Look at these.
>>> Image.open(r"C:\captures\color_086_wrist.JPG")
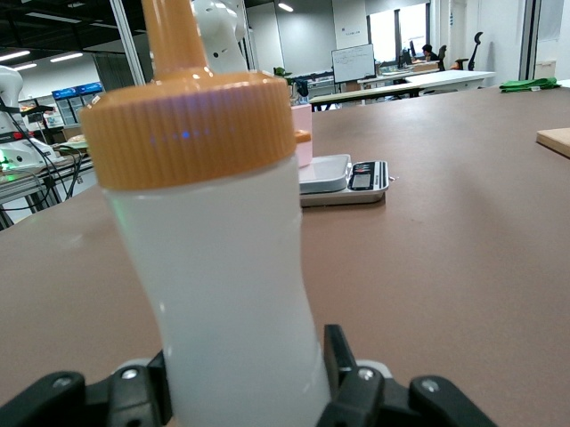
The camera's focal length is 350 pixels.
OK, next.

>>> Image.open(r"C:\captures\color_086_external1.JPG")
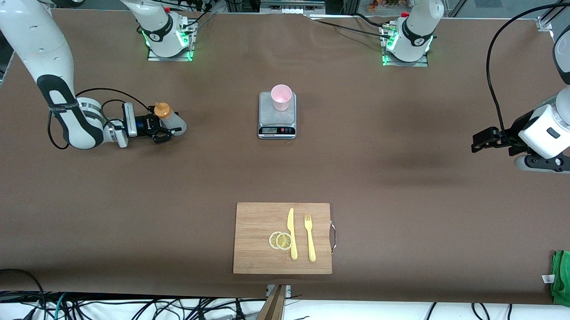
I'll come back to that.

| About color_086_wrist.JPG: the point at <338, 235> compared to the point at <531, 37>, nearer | The point at <338, 235> |
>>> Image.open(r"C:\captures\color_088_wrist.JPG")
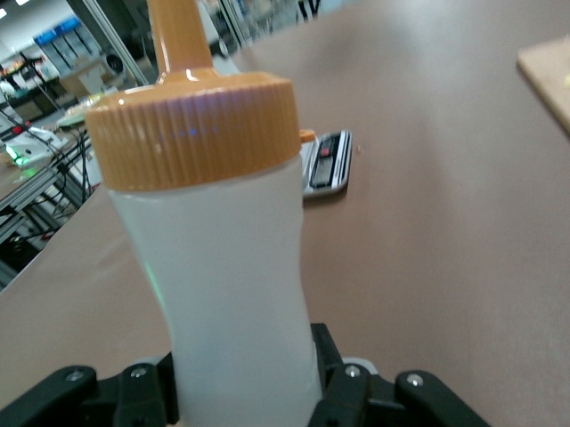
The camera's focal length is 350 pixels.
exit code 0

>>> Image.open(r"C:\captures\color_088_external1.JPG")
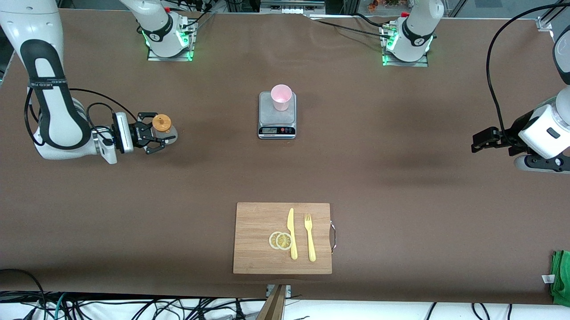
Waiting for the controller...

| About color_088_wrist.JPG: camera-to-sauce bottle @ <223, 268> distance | 8 cm |
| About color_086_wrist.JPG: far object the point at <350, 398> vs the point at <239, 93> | The point at <350, 398> |
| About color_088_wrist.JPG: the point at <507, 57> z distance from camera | 56 cm |
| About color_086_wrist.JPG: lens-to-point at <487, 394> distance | 17 cm |
